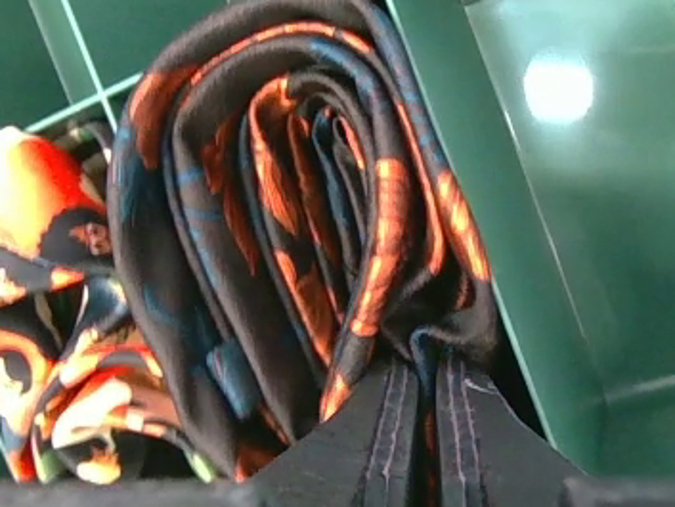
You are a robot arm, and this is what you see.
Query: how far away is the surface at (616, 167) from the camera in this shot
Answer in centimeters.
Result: 17.8cm.
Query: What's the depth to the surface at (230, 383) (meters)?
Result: 0.144m.
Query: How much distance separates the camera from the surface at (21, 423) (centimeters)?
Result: 17.1cm.
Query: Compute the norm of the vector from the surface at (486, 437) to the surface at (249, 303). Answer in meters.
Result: 0.062m.
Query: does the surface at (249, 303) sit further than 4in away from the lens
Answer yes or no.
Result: Yes.
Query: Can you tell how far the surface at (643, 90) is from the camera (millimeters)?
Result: 171mm.
